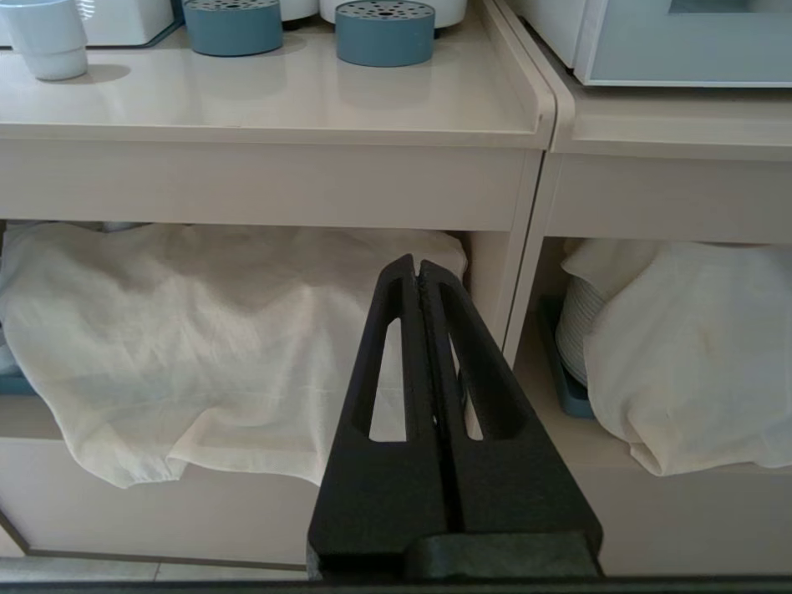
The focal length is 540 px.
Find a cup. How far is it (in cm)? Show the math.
Pixel: (40, 16)
Edge pixels: (13, 45), (83, 26)
Apparent span = √((83 - 13)² + (45 - 26)²) = 73 px
Actual span ≈ 7.2 cm
Distance from the camera = focal length · actual span / apparent span = 540 · 7.2 / 73 = 53.3 cm
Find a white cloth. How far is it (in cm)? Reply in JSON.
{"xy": [185, 325], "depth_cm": 77.5}
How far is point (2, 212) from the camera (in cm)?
55.8
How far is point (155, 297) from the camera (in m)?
0.782
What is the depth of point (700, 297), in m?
0.698
